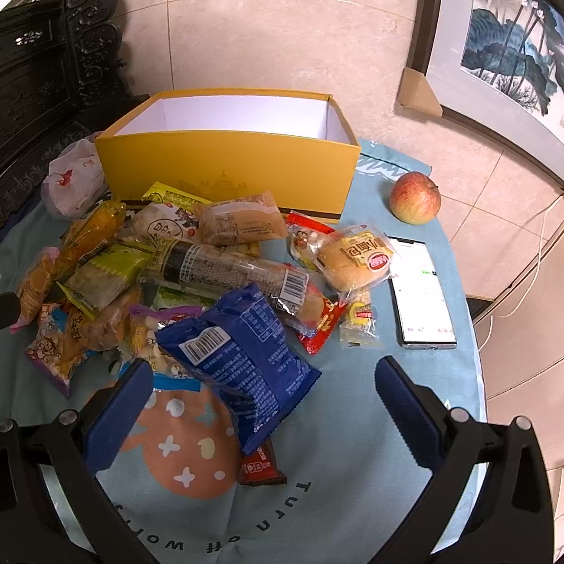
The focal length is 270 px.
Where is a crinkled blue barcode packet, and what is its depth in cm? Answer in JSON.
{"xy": [242, 352], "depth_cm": 16.9}
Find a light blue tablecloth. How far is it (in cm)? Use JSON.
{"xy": [355, 477], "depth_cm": 17.2}
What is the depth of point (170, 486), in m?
0.163
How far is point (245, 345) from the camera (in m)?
0.171
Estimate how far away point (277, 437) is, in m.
0.196
